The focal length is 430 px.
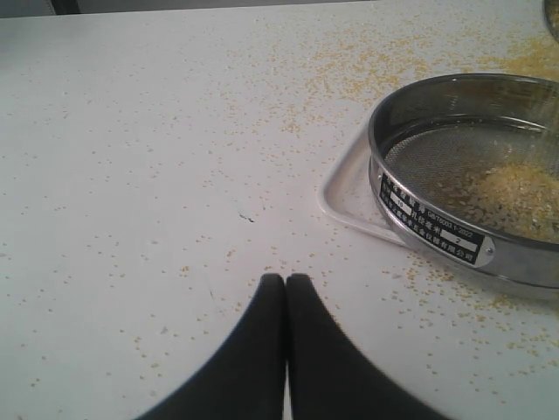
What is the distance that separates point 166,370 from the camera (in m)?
0.243

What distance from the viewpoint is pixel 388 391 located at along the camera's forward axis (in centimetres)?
6.6

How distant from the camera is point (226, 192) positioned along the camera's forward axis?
352 millimetres

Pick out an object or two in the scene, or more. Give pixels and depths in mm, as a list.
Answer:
- bare tabletop (132, 175): 373 mm

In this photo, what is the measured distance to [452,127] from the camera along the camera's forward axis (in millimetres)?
383

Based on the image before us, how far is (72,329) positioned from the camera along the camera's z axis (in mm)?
265

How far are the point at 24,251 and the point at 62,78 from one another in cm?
27.6

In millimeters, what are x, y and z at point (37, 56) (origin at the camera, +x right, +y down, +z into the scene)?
(-309, -173, 559)

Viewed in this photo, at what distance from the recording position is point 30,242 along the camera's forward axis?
12.59 inches

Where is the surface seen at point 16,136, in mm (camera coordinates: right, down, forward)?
(-257, -54, 426)

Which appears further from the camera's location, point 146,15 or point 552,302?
point 146,15

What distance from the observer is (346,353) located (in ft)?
0.256

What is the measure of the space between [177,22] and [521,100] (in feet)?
1.505

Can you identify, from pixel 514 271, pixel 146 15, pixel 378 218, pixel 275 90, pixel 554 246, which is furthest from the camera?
pixel 146 15

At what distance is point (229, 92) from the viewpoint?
0.471m

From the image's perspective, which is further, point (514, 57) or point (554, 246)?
point (514, 57)

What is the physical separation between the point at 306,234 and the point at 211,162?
0.389 feet

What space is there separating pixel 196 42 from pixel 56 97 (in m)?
0.186
